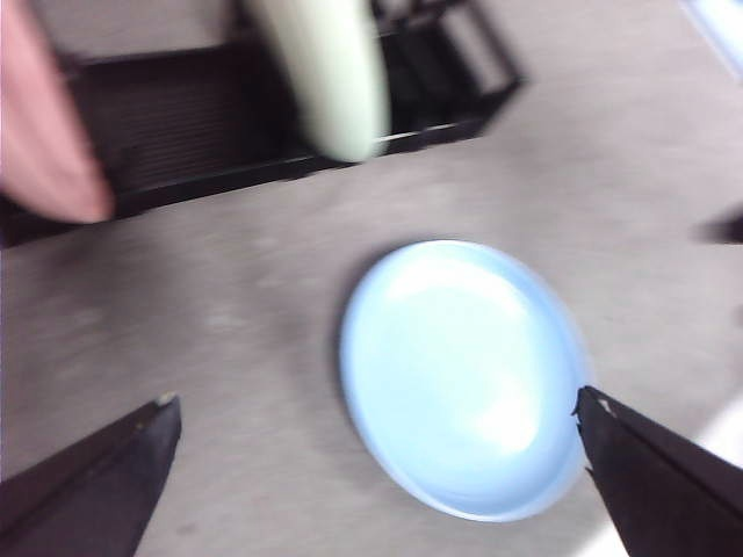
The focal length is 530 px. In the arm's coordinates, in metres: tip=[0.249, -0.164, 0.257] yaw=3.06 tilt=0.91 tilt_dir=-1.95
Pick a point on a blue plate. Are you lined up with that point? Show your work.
Blue plate: at (464, 377)
Going straight down, the gripper lands at: (245, 503)
Gap right in the picture ≈ 0.153 m
Gap up in the picture ≈ 0.093 m
Picture right, in the arm's axes = (cos(yaw), sin(yaw)) = (cos(3.06), sin(3.06)) = (-0.997, 0.082)
Picture up, in the arm's axes = (-sin(yaw), cos(yaw)) = (-0.082, -0.997)
Move = gap right × picture right + gap up × picture up = 0.153 × (-0.997, 0.082) + 0.093 × (-0.082, -0.997) = (-0.160, -0.080) m
Goal = tip + move = (0.249, -0.164) + (-0.160, -0.080) = (0.089, -0.244) m
Length of the move = √((-0.160)² + (-0.080)²) = 0.179 m
Lined up (within 0.02 m)? 0.179 ≥ 0.02, so no
